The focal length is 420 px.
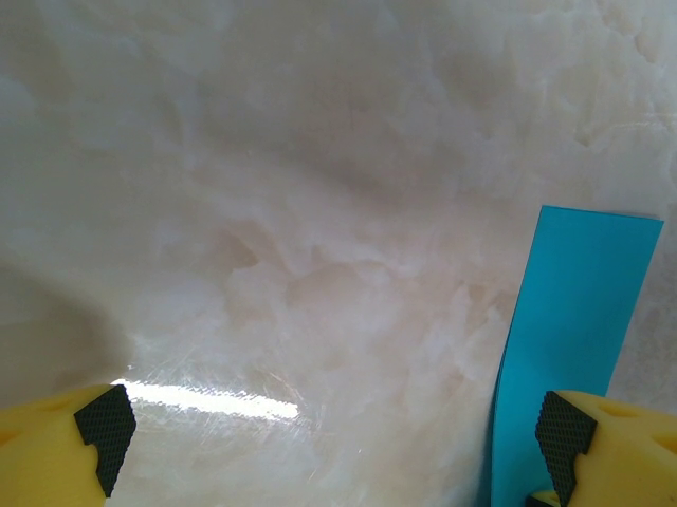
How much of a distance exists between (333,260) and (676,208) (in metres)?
0.21

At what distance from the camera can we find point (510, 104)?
0.462 feet

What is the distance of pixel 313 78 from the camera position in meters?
0.11

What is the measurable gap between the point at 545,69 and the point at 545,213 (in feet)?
0.18

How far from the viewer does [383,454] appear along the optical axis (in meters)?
0.16

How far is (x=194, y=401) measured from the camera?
11.5cm

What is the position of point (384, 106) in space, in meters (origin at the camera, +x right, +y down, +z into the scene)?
(0.015, -0.043, 0.118)

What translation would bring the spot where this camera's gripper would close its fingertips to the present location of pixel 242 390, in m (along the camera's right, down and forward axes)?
(-0.027, 0.005, 0.028)

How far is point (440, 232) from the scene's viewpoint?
0.465ft

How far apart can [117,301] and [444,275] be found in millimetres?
104

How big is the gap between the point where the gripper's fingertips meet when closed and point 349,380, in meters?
0.05

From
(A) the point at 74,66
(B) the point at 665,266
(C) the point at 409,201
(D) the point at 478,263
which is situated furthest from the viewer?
(B) the point at 665,266

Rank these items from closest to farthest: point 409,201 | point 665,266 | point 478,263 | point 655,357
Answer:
point 409,201, point 478,263, point 665,266, point 655,357

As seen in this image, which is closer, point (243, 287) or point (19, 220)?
point (19, 220)

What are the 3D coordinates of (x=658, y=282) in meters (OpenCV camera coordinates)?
(0.186, 0.015, 0.234)

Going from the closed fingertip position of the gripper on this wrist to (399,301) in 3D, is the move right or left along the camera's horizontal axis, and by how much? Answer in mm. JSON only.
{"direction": "right", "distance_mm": 22}

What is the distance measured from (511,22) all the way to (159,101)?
0.11 metres

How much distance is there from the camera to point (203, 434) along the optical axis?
0.12 m

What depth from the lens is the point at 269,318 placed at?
11.9 cm

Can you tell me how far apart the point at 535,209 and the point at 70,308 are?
159 millimetres

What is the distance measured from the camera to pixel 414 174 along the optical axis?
130mm

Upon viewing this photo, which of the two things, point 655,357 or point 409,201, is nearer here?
point 409,201

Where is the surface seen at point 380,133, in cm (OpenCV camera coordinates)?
(1.4, -3.6, 12.0)

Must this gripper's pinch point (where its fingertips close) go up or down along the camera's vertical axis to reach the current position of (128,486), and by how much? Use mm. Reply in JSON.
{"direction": "down", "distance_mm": 28}

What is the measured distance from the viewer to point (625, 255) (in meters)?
0.21

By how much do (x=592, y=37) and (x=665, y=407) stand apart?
0.914 ft
